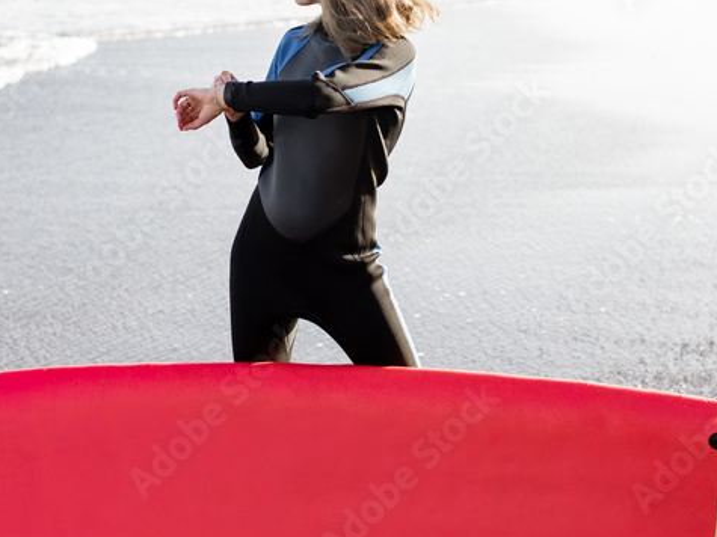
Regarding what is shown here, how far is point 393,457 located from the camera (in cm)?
258

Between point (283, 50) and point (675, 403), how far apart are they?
1244mm

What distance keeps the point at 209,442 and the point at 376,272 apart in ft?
1.86

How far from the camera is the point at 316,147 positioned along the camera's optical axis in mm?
2460

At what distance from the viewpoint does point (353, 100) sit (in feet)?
7.74

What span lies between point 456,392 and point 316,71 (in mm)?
816

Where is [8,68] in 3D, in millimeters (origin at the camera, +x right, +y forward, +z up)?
(-2949, 8962, 1683)

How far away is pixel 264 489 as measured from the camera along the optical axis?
8.52 feet

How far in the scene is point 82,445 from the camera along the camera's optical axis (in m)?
2.60

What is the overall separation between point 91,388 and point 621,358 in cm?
204

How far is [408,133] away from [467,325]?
3139mm

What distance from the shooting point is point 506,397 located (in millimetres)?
2606

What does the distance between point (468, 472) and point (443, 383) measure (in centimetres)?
21

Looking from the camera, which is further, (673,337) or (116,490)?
(673,337)

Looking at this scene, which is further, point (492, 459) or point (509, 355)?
point (509, 355)

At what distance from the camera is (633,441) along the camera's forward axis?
102 inches

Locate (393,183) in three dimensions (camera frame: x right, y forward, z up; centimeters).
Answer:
(19, 605, 47)

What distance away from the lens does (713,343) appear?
4084 mm

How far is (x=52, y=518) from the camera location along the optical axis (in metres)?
2.56

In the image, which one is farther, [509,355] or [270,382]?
[509,355]

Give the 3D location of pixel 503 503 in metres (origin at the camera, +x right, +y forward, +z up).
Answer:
(0.33, 2.59, -0.54)
